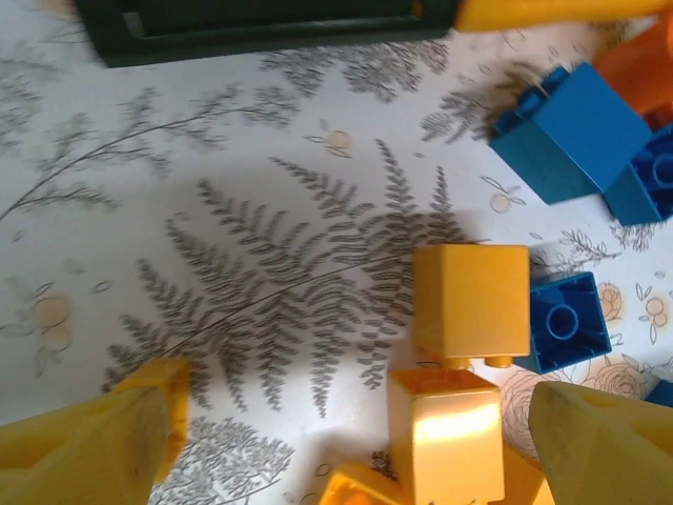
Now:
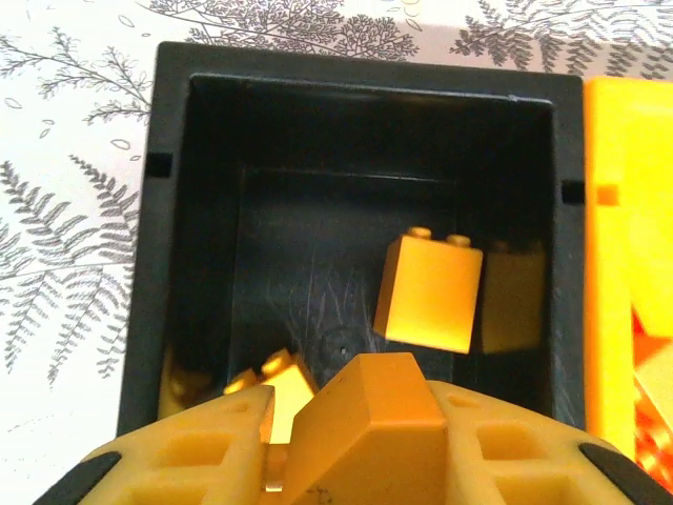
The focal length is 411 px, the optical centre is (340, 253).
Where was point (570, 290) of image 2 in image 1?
out of view
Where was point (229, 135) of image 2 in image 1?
out of view
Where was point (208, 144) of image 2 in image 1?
out of view
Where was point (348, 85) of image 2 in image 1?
out of view
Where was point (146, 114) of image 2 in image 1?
out of view
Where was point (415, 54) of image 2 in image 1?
out of view
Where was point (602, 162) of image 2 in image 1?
out of view
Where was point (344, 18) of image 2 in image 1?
out of view
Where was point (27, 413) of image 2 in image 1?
out of view
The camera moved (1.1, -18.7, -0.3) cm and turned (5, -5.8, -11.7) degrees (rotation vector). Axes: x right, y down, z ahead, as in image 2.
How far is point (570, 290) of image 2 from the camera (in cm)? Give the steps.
Match in image 1: out of view, so can't triangulate
Estimated depth ~ 10.9 cm
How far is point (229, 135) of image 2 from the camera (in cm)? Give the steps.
Match in image 1: out of view, so can't triangulate
Estimated depth ~ 14.4 cm
